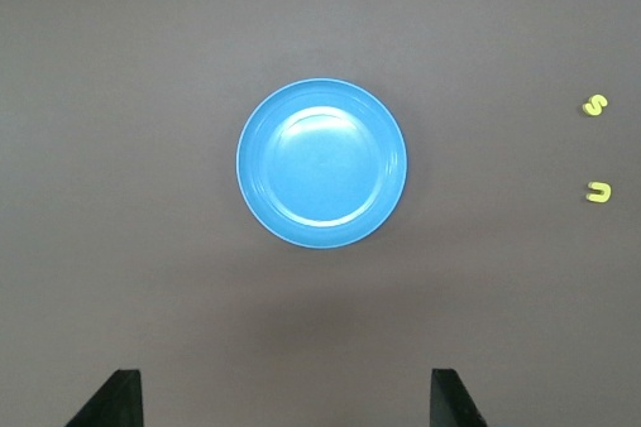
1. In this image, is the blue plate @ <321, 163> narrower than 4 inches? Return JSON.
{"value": false}
